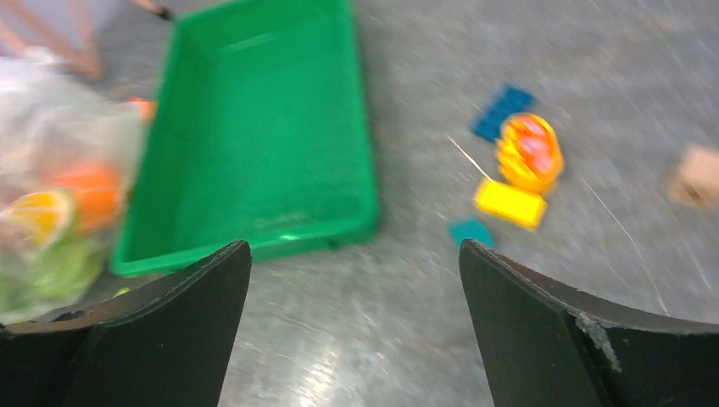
(1) How far must I translate sideways so my jaws align with the orange at x=91, y=180?
Solution: About 25.9 cm left, I think.
(2) What advance is still needed to bring the fingertips level with the orange at x=91, y=180?
Solution: Approx. 16.1 cm.
